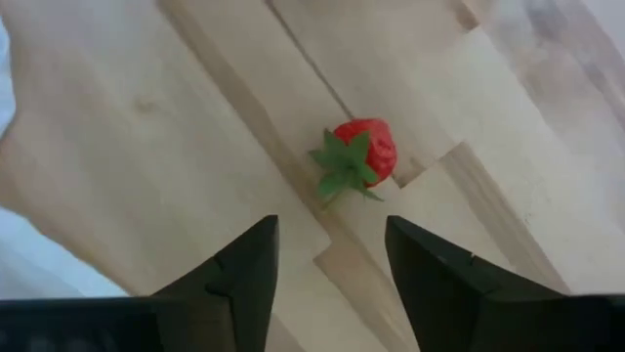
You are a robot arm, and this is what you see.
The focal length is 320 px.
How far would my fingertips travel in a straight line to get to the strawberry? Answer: 36 millimetres
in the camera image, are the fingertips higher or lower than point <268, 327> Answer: higher
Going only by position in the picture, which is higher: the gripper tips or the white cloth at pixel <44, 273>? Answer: the gripper tips
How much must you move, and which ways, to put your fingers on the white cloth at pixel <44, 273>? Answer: 129 millimetres left / 34 millimetres down / 20 millimetres forward
